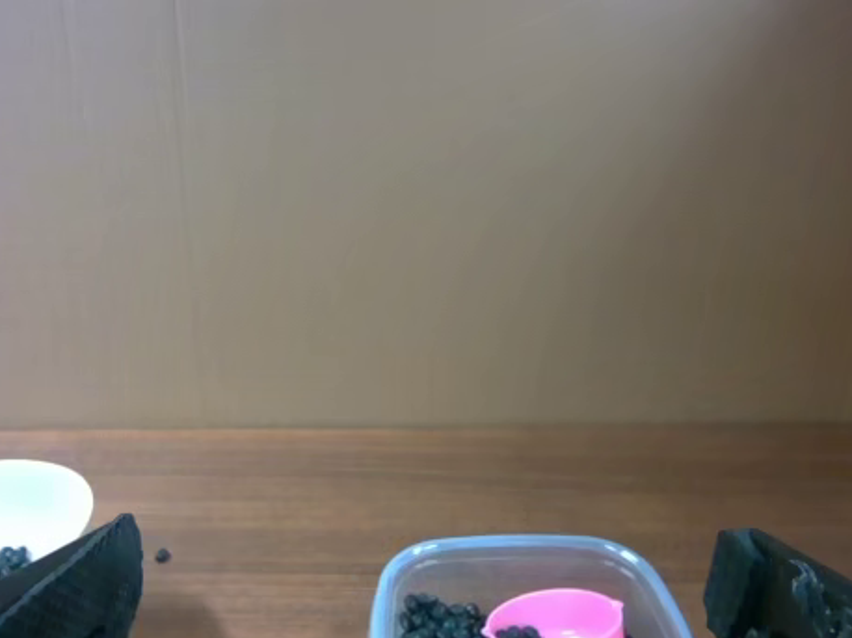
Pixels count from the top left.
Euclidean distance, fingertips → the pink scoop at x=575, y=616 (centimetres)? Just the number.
30.1
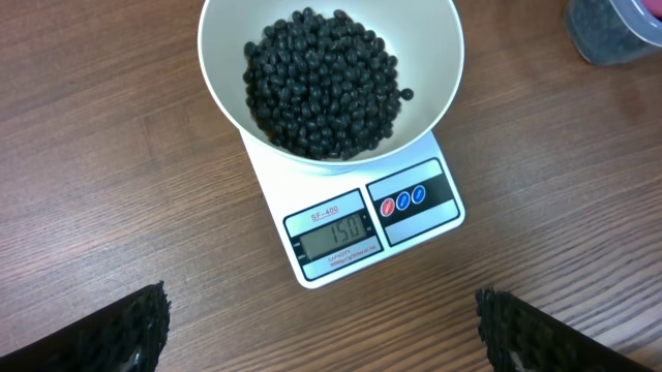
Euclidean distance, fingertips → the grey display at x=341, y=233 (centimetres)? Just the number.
17.7
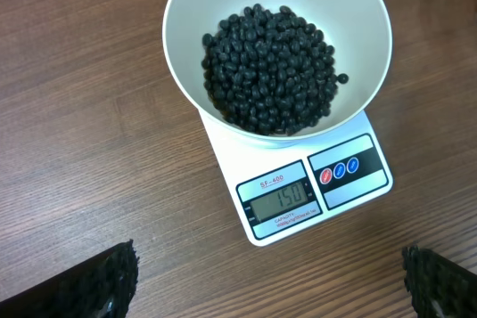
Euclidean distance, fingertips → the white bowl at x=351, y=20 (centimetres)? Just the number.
22.9
